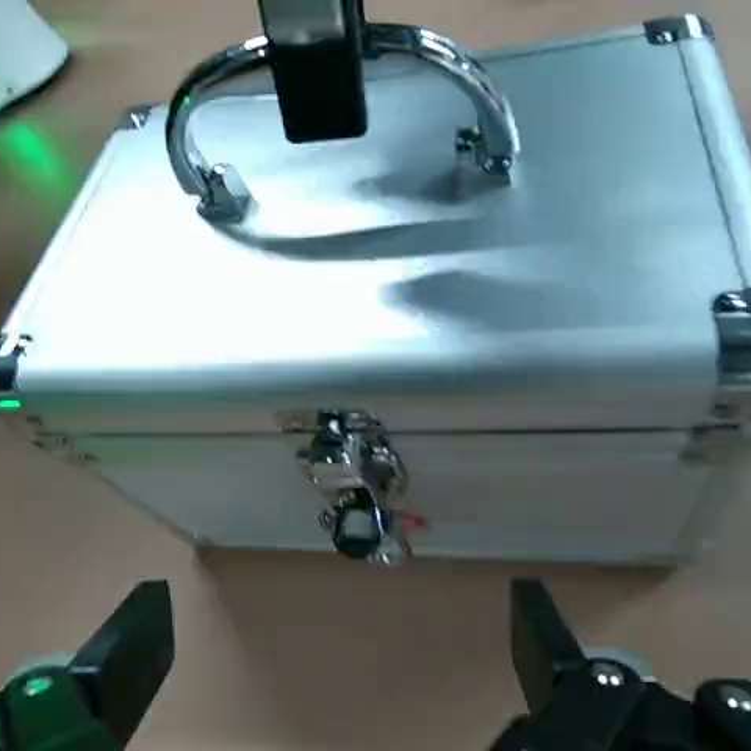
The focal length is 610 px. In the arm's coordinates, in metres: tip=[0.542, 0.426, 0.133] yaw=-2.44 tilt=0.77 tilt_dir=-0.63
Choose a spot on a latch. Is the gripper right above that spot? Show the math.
Latch: pixel (351, 468)
Going straight down, the gripper lands at: (430, 679)
Error right in the picture ≈ -0.002 m
Error up in the picture ≈ 0.040 m
Picture right, in the arm's axes = (cos(yaw), sin(yaw)) = (cos(-2.44), sin(-2.44)) = (-0.764, -0.645)
Picture up, in the arm's axes = (-sin(yaw), cos(yaw)) = (0.645, -0.764)
Move = error right × picture right + error up × picture up = -0.002 × (-0.764, -0.645) + 0.040 × (0.645, -0.764) = (0.027, -0.029) m
Goal = tip + move = (0.542, 0.426) + (0.027, -0.029) = (0.569, 0.397) m
Length of the move = √(0.027² + (-0.029)²) = 0.040 m
Lined up (within 0.02 m)? 0.040 ≥ 0.02, so no
